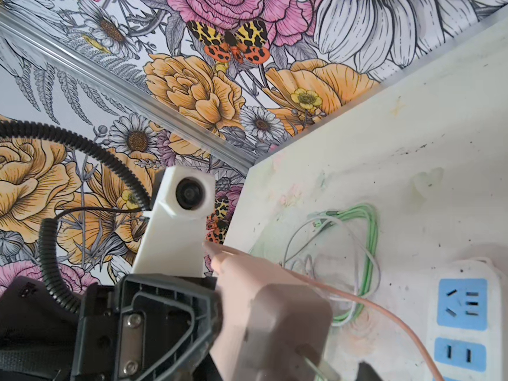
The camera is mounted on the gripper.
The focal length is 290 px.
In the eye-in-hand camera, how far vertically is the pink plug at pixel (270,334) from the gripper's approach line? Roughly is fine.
up: 16 millimetres
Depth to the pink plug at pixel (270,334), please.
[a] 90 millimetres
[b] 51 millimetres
a
